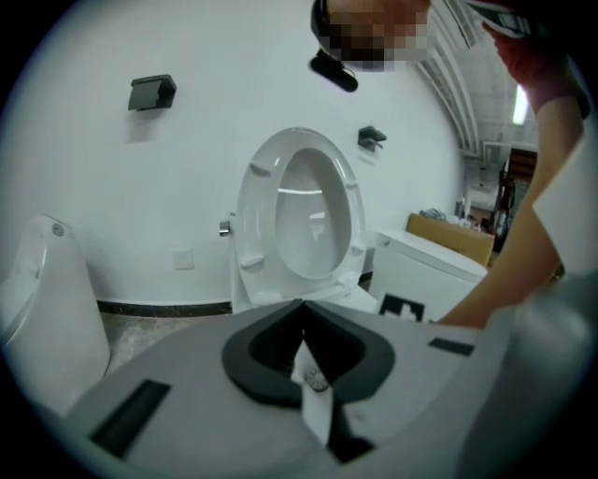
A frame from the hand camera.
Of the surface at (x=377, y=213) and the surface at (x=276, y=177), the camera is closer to the surface at (x=276, y=177).
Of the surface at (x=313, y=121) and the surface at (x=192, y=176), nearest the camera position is the surface at (x=192, y=176).
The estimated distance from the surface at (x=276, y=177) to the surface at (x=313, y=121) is 55.4 cm.
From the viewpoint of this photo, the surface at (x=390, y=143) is 83.0 cm away.
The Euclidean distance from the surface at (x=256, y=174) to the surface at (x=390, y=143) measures 110.8 cm.
